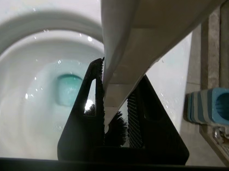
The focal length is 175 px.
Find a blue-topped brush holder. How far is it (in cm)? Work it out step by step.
Pixel: (224, 107)
Endpoints: (216, 123), (219, 87)
Span in pixels = √((219 - 216)² + (123 - 87)²) = 36 px
Actual span ≈ 9.9 cm
Depth = focal length × actual span / span in pixels = 175 × 9.9 / 36 = 48.1 cm
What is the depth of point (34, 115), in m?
0.38
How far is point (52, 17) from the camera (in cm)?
28.1
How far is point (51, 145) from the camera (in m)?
0.36
